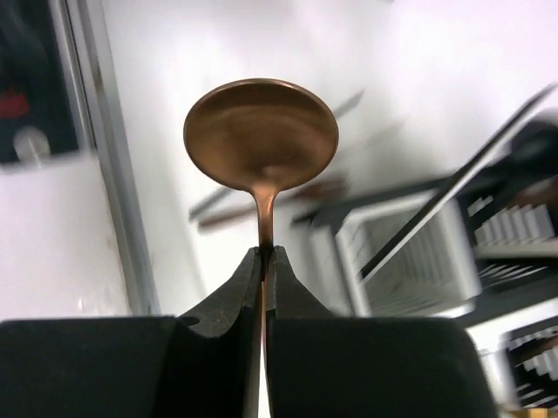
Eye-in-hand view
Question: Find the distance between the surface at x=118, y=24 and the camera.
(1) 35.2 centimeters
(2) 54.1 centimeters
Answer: 1

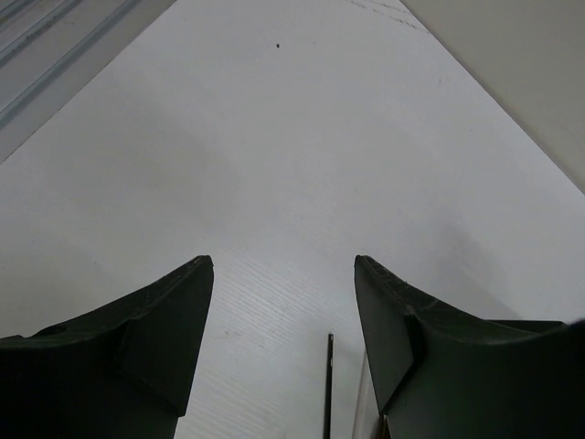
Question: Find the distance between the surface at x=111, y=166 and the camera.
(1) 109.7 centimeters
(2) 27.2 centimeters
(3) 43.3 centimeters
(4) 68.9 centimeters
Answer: 2

